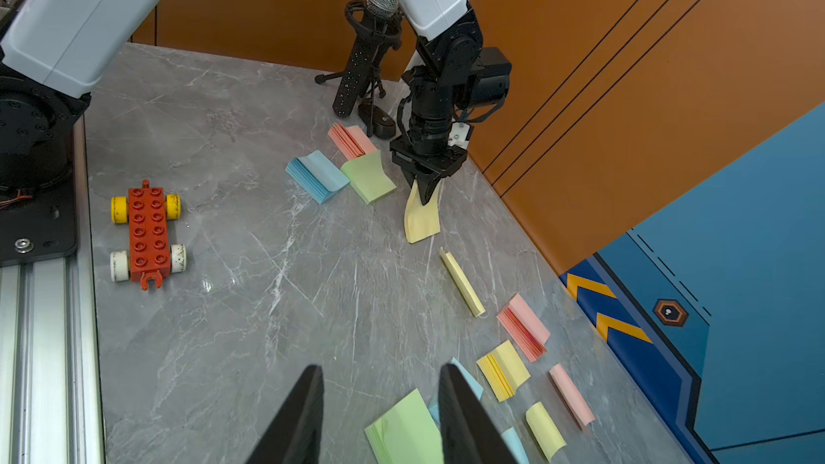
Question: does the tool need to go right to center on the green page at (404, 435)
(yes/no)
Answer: Yes

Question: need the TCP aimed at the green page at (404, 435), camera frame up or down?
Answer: Down, as the camera sees it.

